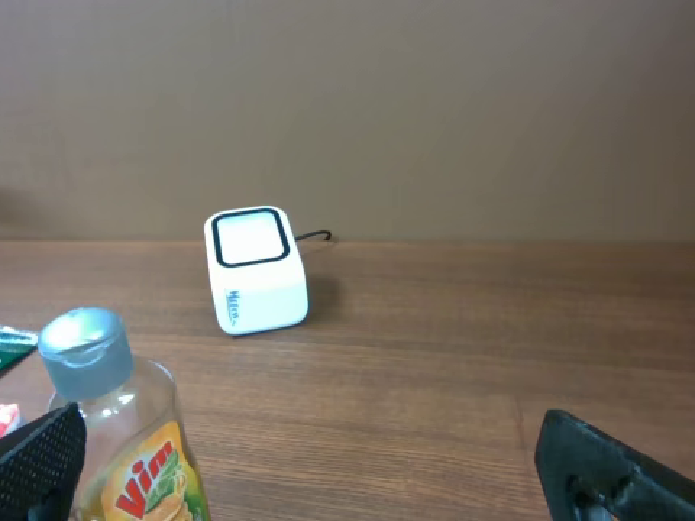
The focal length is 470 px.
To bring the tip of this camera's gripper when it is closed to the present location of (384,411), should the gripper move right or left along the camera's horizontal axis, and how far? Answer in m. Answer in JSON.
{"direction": "right", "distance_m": 0.035}

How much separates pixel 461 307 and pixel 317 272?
0.567ft

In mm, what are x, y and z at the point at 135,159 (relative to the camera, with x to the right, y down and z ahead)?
(-293, -139, 626)

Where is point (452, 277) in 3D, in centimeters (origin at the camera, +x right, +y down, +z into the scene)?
(11.6, 1.9, 53.6)

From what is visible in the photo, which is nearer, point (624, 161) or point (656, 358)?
point (656, 358)

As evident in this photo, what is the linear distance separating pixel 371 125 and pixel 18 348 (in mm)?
448

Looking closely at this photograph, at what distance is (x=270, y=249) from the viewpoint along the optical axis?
18.12 inches

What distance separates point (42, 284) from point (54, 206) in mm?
173

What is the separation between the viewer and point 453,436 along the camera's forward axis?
1.087 feet

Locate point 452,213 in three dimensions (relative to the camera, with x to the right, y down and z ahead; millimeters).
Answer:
(132, -60, 608)

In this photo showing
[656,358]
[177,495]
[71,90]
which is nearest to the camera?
[177,495]

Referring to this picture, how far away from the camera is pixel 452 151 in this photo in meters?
0.572

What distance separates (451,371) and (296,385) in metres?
0.128

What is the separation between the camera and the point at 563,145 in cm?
55.4

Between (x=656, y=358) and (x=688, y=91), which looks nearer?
(x=656, y=358)

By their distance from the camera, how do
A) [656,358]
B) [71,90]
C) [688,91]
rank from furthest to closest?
[71,90] > [688,91] > [656,358]

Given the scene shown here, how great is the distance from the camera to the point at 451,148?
0.570m

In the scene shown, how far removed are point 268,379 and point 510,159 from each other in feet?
1.253

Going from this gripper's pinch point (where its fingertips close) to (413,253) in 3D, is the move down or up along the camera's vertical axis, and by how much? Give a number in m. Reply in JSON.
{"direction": "up", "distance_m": 0.043}

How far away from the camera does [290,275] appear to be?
1.453 feet

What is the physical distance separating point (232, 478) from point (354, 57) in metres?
0.449

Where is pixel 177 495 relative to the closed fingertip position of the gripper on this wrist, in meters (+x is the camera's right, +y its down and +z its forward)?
(-0.069, 0.071, 0.110)

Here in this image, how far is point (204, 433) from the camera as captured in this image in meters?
0.338

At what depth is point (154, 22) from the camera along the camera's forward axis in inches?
21.31

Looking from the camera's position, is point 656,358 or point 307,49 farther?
point 307,49

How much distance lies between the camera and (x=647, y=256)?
0.559 meters

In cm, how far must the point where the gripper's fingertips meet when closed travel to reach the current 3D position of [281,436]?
25.9
